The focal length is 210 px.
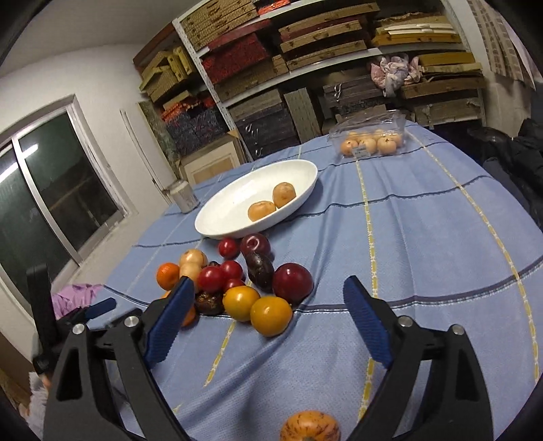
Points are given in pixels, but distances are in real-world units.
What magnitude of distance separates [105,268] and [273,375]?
147.1 cm

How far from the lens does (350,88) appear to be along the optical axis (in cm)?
104.1

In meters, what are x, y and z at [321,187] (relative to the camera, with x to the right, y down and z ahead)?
(0.098, -0.065, 0.370)

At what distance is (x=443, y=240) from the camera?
0.541 feet

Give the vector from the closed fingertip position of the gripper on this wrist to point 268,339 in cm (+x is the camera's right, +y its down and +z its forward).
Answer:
(-0.1, 7.5, 4.9)

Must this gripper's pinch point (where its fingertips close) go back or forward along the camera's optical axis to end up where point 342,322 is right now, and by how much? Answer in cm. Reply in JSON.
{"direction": "forward", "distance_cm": 3.3}

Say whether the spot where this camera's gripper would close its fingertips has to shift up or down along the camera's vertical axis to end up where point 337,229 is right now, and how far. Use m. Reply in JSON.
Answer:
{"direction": "up", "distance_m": 0.028}

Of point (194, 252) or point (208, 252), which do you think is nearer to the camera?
point (194, 252)

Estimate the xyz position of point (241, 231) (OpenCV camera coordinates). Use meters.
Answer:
(-0.039, 0.013, 0.302)

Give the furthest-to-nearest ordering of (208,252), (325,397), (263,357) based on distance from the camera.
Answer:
(208,252), (263,357), (325,397)

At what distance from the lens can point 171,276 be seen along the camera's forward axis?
288 mm

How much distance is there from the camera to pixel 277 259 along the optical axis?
10.57 inches

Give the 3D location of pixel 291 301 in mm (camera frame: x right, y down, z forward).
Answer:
(22, 76, 192)

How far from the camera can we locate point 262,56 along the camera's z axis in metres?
0.970

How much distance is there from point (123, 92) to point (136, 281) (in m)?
1.780

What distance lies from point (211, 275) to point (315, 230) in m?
0.150

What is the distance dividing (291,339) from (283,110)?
1.405m

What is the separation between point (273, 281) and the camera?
0.202m

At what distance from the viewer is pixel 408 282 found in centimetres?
15.7

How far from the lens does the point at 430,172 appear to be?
25.8 cm

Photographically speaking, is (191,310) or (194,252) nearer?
(191,310)

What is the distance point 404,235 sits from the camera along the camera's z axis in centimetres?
20.1

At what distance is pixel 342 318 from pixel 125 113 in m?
1.912

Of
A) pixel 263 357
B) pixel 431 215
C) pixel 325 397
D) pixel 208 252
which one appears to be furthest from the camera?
pixel 208 252

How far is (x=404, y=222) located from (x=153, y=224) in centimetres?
70.8

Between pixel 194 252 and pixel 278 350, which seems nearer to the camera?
pixel 278 350

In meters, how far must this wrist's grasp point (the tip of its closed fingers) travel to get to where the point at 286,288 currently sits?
0.067
